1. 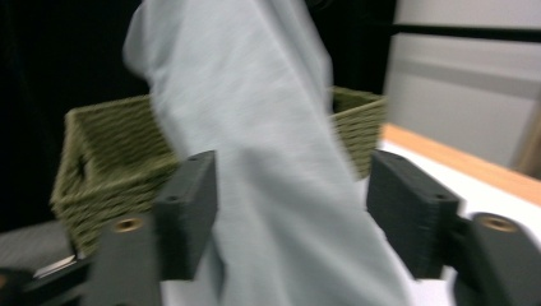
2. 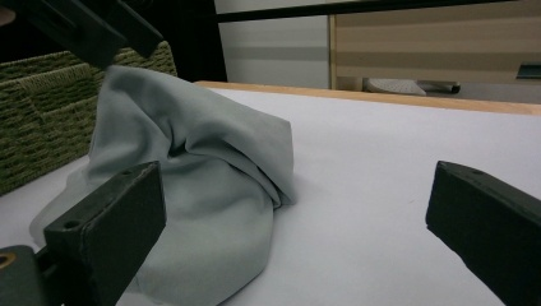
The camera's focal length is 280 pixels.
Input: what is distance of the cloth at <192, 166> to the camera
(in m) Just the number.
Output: 0.233
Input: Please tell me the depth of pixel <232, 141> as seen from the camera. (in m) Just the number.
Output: 0.228
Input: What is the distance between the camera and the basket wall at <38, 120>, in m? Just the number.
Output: 0.353
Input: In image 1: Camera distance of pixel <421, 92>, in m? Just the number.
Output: 1.474
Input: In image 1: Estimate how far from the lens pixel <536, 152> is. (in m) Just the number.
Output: 1.180
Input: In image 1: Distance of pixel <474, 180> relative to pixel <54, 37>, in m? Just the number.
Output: 1.082
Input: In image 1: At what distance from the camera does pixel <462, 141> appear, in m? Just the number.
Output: 1.385
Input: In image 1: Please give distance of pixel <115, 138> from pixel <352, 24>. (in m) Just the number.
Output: 1.272
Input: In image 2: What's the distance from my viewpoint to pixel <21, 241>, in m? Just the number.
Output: 0.259
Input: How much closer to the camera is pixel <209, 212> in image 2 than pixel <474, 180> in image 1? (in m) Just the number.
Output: 0.162
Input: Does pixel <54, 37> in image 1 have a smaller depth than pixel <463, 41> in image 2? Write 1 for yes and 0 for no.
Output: 1
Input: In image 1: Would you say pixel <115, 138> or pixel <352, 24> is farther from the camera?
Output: pixel <352, 24>
